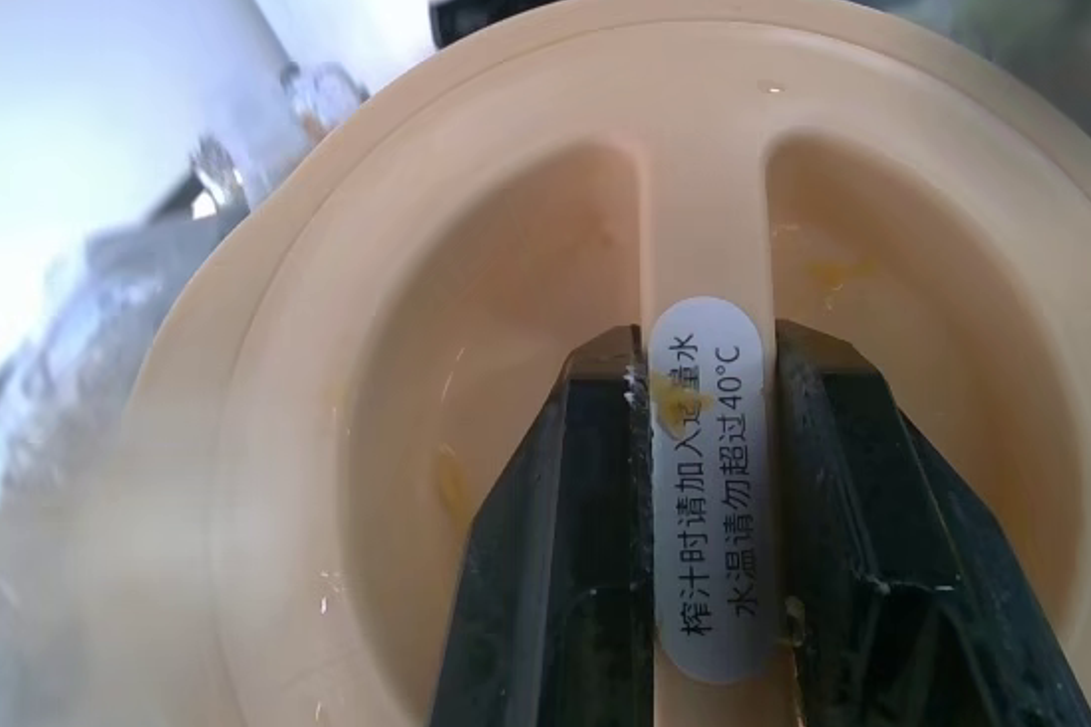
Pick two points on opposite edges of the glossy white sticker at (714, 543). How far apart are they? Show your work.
True size ≈ 4.0 cm
Opposite edges: (705, 296), (720, 683)
Apparent size = √((720 − 705)² + (683 − 296)²) = 387 px
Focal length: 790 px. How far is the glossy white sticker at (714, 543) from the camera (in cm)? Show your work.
Depth = focal length × true size ÷ apparent size = 790 × 4.0 ÷ 387 = 8.2 cm
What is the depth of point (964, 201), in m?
0.105
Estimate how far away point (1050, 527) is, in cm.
9.2
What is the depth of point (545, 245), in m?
0.114
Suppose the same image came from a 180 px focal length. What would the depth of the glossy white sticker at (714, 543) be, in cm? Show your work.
Depth = focal length × true size ÷ apparent size = 180 × 4.0 ÷ 387 = 1.9 cm
